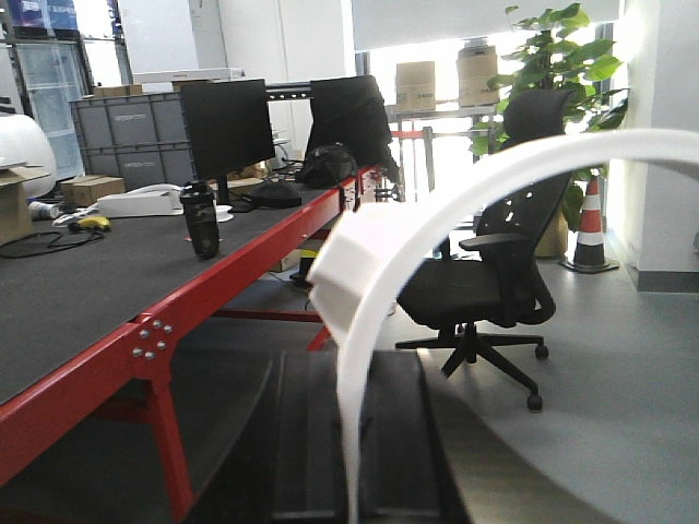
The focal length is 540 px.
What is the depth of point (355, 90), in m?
2.381
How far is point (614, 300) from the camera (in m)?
2.593
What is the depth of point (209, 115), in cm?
181.3
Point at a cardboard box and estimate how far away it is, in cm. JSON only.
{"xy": [81, 190], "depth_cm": 200.4}
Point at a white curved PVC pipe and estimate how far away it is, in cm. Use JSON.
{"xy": [377, 245], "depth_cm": 10.0}
